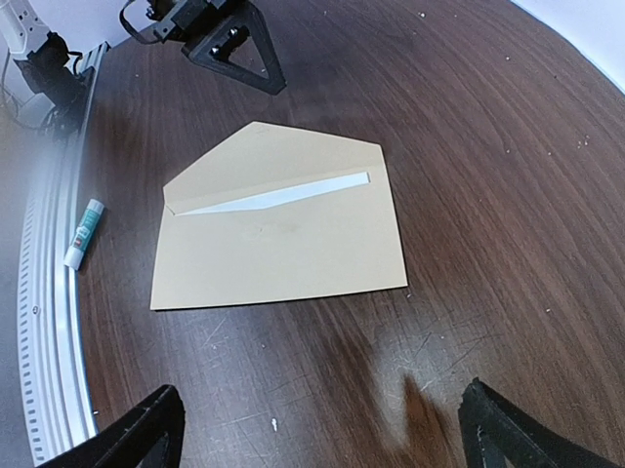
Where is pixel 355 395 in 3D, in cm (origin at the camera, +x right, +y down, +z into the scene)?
(2.7, 11.5, 21.2)

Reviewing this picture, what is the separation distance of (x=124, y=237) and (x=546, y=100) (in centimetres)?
48.1

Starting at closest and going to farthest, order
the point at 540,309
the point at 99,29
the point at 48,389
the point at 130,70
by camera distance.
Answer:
the point at 540,309
the point at 48,389
the point at 130,70
the point at 99,29

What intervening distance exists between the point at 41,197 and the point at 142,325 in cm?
31.2

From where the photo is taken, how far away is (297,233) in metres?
0.272

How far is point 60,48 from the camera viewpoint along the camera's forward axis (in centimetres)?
37.1

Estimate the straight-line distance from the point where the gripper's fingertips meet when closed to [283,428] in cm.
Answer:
14.9

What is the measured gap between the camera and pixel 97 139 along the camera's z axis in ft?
1.306

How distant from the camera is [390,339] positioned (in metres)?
0.225

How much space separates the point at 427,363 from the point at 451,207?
0.126 m

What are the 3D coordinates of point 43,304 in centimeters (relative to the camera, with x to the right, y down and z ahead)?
(-32.6, 8.7, 29.4)

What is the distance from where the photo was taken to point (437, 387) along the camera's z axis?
0.204 m

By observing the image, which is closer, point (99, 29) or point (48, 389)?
point (48, 389)

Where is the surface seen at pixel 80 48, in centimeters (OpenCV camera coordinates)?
(-55.7, -43.2, 55.7)

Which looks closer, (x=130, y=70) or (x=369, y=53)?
(x=369, y=53)

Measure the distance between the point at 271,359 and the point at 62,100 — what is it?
1.837 feet

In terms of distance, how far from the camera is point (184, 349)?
0.813 feet

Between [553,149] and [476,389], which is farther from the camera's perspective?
[553,149]

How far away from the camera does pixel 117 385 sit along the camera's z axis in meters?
0.243

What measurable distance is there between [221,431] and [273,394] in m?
0.054

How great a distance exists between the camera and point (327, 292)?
0.247 metres

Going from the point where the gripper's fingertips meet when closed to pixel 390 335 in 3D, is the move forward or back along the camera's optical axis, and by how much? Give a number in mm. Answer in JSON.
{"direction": "forward", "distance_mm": 134}

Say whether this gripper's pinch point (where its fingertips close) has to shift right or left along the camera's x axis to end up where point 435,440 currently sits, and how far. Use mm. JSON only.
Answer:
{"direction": "right", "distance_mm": 80}

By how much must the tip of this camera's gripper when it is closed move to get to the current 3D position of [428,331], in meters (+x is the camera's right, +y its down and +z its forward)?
(0.078, 0.017, 0.129)

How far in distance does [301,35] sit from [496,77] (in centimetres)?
25.9

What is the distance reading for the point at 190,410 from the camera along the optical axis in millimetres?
225

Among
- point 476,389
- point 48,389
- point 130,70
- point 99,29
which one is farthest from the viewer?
point 99,29
